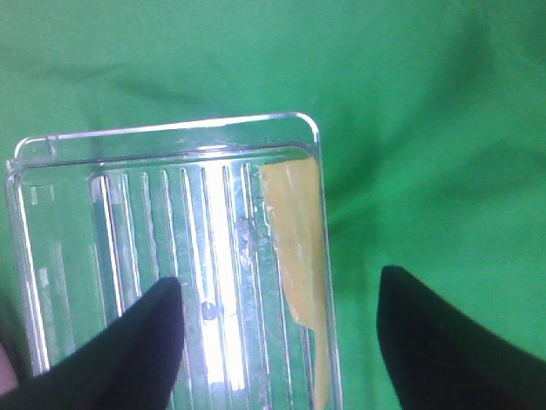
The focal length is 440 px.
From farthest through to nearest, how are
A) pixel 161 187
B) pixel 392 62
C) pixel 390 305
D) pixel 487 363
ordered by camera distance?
pixel 161 187 > pixel 392 62 > pixel 390 305 > pixel 487 363

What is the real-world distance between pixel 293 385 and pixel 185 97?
0.160 meters

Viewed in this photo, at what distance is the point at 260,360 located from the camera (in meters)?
0.235

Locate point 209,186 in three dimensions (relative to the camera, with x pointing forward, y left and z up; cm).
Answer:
(22.5, 3.3, 1.0)

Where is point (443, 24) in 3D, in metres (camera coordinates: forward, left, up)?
(0.198, -0.078, 0.082)

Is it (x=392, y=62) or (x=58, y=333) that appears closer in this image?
(x=392, y=62)

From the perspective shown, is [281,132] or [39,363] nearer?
[281,132]

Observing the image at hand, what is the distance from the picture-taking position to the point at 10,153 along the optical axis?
0.237 metres

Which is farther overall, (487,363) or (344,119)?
(344,119)

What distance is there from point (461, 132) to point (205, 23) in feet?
0.440

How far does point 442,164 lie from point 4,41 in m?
0.233

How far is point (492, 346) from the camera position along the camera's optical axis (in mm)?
80

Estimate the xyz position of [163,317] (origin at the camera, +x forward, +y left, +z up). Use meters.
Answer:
(0.102, 0.025, -0.026)

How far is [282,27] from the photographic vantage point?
0.208m

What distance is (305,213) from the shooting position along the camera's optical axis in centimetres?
21.5

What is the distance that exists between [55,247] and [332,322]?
6.11 inches

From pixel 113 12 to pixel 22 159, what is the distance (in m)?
0.093

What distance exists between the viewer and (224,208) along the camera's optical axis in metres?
0.226

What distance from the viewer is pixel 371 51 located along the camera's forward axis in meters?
0.204

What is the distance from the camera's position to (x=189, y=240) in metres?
0.231

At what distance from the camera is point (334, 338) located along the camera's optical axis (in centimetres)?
22.6

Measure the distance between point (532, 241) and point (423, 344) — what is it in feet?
0.484

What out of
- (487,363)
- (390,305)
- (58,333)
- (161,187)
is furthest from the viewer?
(58,333)
